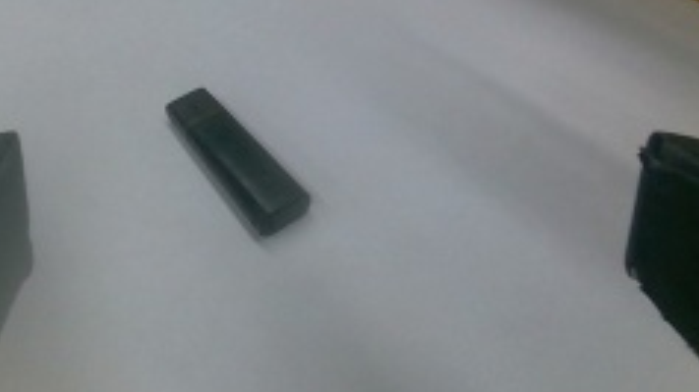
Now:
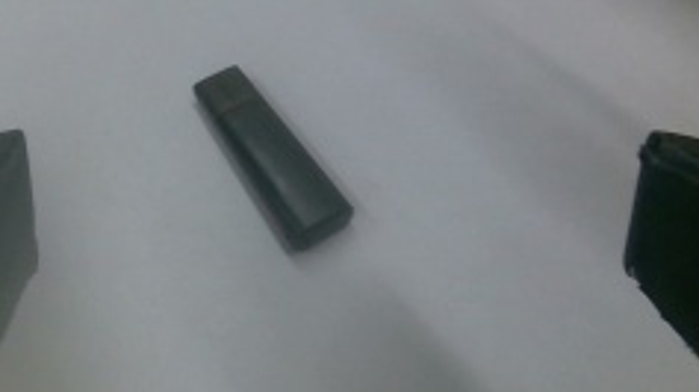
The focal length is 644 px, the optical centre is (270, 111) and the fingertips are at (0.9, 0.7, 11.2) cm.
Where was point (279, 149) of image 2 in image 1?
[244, 153]
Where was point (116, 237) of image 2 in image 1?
[101, 236]
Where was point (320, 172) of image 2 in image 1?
[280, 170]
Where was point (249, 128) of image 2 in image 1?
[216, 137]
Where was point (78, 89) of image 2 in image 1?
[60, 114]
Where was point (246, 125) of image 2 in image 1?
[214, 135]
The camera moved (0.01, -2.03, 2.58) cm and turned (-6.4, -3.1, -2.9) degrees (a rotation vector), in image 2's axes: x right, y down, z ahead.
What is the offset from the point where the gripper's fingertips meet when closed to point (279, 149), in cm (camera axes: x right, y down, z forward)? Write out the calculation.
Same point in image 1: (244, 153)
Lens distortion: small
With the camera's turn undone = (244, 153) rotated by (6.4, 3.1, 2.9) degrees = (279, 81)
Shift in y = 81 - 149 = -68 px
Pixels from centre = 81 - 111 = -30 px
Depth = (focal length * move down - pixels from centre * move ahead) / shift = (644 * (-2.03) - (-30) * 2.58) / (-68) = (-1307.32 - (-77.4)) / (-68) = -1229.92 / (-68) = 18.1 cm
Right of the camera = (x - centre x) * depth / focal length = (279 - 270) * 18.1 / 644 = 0.3 cm
Down from the camera = (y - centre y) * depth / focal length = (149 - 111) * 18.1 / 644 = 1.1 cm
From the fingertips = (right, down, depth) - fingertips = (0.3, 1.1, 18.1) - (0.9, 0.7, 11.2) = (-0.6, 0.4, 6.9) cm
Would closing now pinch that exact spot? no
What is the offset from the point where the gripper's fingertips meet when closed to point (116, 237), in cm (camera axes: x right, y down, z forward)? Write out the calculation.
Same point in image 1: (101, 236)
Lens distortion: small
With the camera's turn undone = (101, 236) rotated by (6.4, 3.1, 2.9) degrees = (136, 154)
Shift in y = 154 - 237 = -83 px
Pixels from centre = 154 - 111 = 43 px
Depth = (focal length * move down - pixels from centre * move ahead) / shift = (644 * (-2.03) - 43 * 2.58) / (-83) = (-1307.32 - 110.94) / (-83) = -1418.26 / (-83) = 17.1 cm
Right of the camera = (x - centre x) * depth / focal length = (116 - 270) * 17.1 / 644 = -4.1 cm
Down from the camera = (y - centre y) * depth / focal length = (237 - 111) * 17.1 / 644 = 3.3 cm
From the fingertips = (right, down, depth) - fingertips = (-4.1, 3.3, 17.1) - (0.9, 0.7, 11.2) = (-5.0, 2.6, 5.9) cm
Would closing now pinch that exact spot? no
